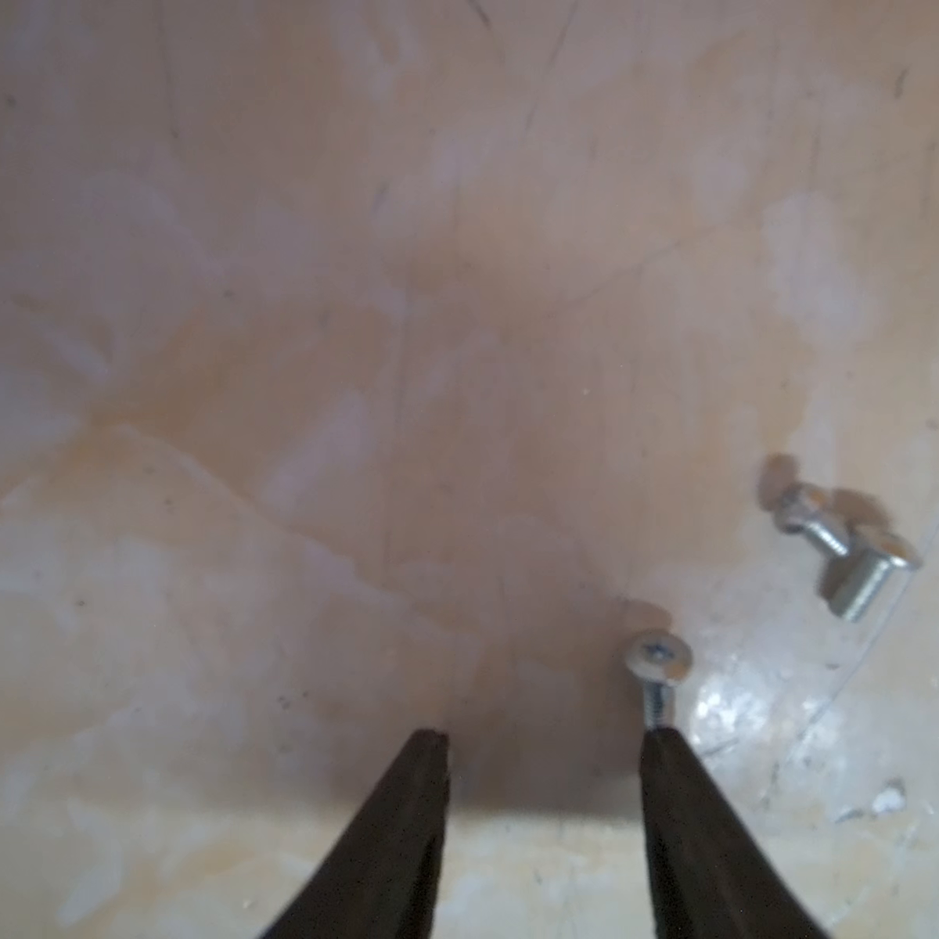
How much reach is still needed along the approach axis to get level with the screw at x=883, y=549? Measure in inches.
0.4 in.

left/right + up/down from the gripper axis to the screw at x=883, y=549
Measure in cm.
5.8 cm right, 3.6 cm up.

